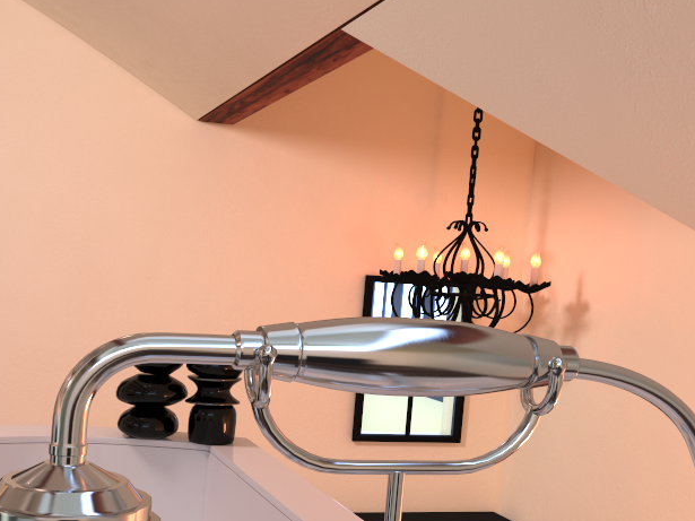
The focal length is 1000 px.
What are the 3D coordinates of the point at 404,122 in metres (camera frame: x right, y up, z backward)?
(0.21, 0.52, -3.85)

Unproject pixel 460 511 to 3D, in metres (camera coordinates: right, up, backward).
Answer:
(0.45, -1.00, -3.96)

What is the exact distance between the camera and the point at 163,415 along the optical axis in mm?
2127

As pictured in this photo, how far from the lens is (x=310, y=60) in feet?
8.15

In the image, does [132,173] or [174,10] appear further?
[132,173]

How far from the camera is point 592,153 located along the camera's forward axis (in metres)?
1.65

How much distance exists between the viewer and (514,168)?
4.01m

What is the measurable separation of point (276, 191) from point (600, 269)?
3.86ft

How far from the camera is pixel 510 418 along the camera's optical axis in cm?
400

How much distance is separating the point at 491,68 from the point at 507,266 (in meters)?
2.01

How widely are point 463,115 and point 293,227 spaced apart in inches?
31.9

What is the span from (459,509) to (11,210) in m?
2.06

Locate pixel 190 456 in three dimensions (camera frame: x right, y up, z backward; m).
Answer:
(-0.34, -0.42, -2.13)

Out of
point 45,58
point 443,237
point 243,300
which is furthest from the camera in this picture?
point 443,237

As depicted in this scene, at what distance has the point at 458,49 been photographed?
1810 mm

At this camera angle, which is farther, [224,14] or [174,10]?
[174,10]

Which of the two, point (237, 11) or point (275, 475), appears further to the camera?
point (237, 11)

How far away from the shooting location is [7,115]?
3.36 metres

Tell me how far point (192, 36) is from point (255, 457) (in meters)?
1.28

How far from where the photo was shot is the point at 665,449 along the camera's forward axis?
312 cm

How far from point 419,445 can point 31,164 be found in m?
1.79

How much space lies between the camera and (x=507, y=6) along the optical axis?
1614 millimetres

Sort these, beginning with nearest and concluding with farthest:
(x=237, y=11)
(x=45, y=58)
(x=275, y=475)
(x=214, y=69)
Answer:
(x=275, y=475)
(x=237, y=11)
(x=214, y=69)
(x=45, y=58)
